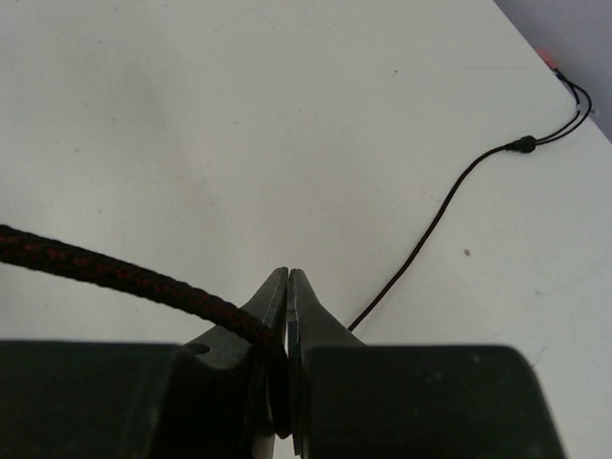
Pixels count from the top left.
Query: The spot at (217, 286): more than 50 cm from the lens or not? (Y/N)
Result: N
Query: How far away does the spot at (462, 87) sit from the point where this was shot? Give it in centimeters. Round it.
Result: 42 cm
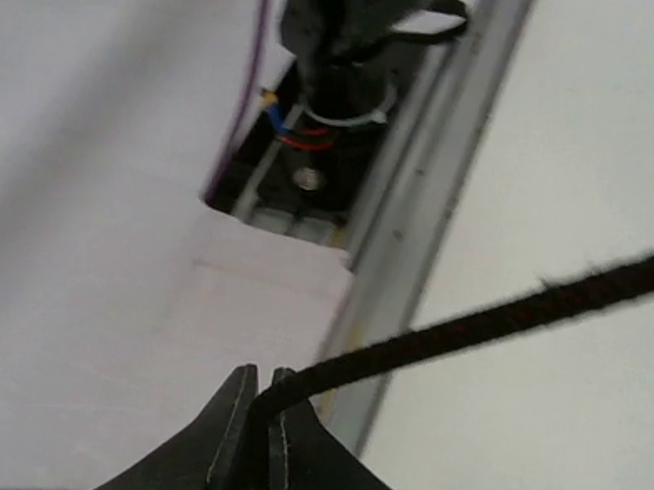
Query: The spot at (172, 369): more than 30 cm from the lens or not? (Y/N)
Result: Y
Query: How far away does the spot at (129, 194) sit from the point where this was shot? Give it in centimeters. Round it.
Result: 46 cm
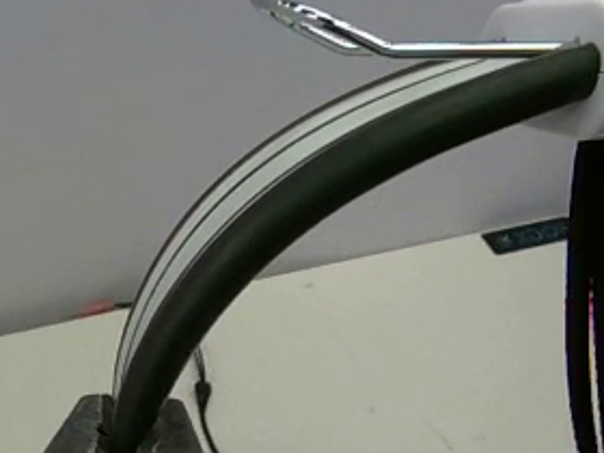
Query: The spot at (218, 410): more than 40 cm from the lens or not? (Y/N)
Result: Y
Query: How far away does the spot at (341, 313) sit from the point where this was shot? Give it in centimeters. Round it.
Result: 84 cm
